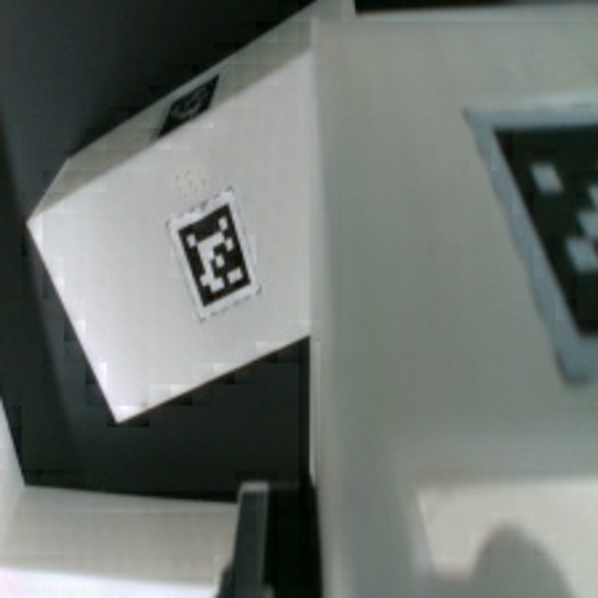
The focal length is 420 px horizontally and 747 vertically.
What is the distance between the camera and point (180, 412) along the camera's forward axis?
0.217 metres

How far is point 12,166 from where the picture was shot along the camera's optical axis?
17.6 cm

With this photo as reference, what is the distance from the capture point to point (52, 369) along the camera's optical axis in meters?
0.212

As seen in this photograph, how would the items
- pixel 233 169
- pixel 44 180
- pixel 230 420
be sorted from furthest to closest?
pixel 230 420, pixel 44 180, pixel 233 169

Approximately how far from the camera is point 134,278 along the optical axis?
6.14 inches

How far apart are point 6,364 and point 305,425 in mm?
151

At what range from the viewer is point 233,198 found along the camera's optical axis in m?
0.144

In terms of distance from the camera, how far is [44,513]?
23.5 cm

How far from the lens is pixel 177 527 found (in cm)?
23.2

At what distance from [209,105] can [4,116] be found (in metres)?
0.095

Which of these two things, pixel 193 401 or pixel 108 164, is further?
pixel 193 401

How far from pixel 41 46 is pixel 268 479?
15.3 cm

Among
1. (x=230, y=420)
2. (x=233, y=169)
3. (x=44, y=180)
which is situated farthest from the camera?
(x=230, y=420)

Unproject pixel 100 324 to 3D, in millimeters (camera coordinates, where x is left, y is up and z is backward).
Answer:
(78, -7, -163)

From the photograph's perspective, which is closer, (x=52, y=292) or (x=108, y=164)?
(x=108, y=164)

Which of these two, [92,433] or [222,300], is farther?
[92,433]

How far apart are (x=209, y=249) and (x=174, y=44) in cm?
4.6

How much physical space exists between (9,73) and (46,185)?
0.091 feet

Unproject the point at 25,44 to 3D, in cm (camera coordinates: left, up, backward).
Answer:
(10.6, 5.4, -16.0)

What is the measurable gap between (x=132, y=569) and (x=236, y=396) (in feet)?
0.252

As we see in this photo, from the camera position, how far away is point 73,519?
0.766 feet

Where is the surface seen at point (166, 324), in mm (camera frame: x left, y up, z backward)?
(52, -6, -162)

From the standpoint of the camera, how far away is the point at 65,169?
6.53 inches
